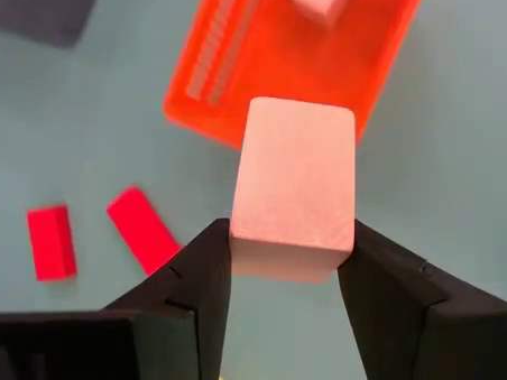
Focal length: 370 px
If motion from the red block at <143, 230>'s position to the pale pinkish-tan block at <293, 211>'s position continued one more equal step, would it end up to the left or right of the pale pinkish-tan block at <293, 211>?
right
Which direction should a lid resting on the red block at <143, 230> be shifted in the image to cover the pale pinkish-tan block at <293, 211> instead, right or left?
right
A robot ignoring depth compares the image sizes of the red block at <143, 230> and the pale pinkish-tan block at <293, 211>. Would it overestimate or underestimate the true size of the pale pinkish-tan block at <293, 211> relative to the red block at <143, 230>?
overestimate
